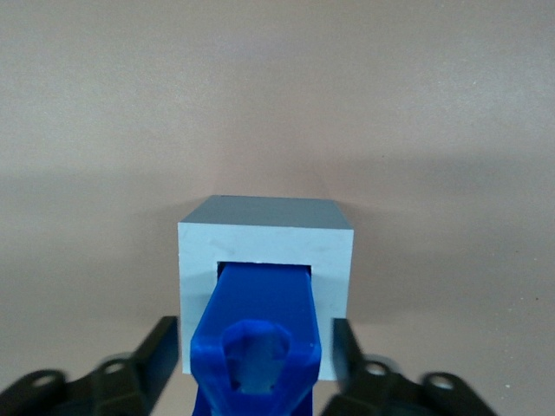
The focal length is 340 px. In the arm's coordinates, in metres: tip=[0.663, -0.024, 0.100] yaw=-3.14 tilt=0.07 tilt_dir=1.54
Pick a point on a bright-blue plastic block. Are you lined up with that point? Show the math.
Bright-blue plastic block: pixel (255, 342)
Where the gripper would land: (260, 323)
Gap right in the image ~ 0.000 m
Gap up in the image ~ 0.008 m (measured in the arm's xy plane; from this camera angle, the point appears below the landing spot)
Image right, in the arm's axes = (cos(yaw), sin(yaw)) = (cos(-3.14), sin(-3.14)) = (-1.000, -0.002)
Image up, in the arm's axes = (-sin(yaw), cos(yaw)) = (0.002, -1.000)
Move = gap right * image right + gap up * image up = 0.000 * (-1.000, -0.002) + 0.008 * (0.002, -1.000) = (0.000, -0.008) m
New position = tip + move = (0.663, -0.024) + (0.000, -0.008) = (0.663, -0.032) m
Length of the move = sqrt(0.000**2 + (-0.008)**2) = 0.008 m
Lined up (within 0.02 m)? 0.008 < 0.02, so yes
